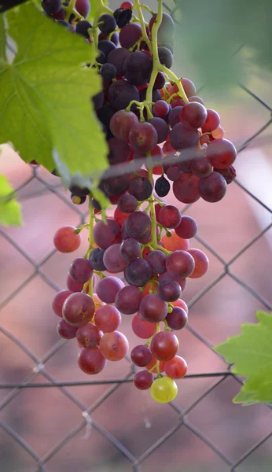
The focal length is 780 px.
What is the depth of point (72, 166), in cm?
29.5
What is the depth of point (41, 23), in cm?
31.9
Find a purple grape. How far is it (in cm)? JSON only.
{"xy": [128, 300], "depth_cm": 39.8}
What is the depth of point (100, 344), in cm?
42.6
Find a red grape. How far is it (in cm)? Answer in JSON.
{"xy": [78, 309], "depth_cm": 41.3}
